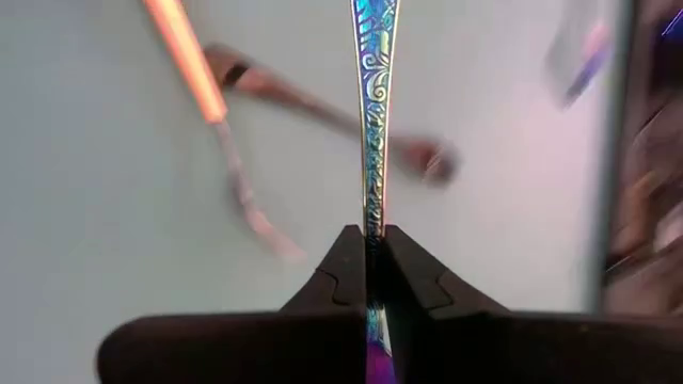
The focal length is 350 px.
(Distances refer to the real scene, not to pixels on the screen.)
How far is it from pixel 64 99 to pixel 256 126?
0.09m

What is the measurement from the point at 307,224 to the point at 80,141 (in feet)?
0.42

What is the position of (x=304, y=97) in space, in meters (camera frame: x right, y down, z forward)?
(-0.023, -0.059, 0.212)

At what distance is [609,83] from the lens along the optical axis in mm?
382

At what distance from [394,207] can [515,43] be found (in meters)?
0.19

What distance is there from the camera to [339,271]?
0.07 meters

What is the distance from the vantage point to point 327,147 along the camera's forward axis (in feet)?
0.73

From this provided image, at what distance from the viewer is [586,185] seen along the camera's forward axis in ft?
1.27

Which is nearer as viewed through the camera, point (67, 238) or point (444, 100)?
point (67, 238)

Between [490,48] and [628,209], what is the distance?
0.30m

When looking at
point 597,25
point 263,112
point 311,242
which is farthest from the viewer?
point 597,25

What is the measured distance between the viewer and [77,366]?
172 mm

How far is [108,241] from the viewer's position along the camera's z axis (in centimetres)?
17.2

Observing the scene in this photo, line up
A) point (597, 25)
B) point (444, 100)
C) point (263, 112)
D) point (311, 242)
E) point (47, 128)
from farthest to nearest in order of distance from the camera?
point (597, 25), point (444, 100), point (311, 242), point (263, 112), point (47, 128)

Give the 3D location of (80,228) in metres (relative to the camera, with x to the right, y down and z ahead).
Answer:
(-0.126, 0.017, 0.166)

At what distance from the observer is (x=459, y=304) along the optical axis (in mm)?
61

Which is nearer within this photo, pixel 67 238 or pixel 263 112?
pixel 67 238

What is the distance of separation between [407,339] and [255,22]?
7.26 inches

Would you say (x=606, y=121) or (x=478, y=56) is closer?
(x=478, y=56)

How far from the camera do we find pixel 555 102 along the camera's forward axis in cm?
33.9

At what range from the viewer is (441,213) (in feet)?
0.92

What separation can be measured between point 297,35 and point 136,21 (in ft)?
0.27

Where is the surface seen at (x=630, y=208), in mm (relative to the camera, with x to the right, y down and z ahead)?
(357, 18, 424)
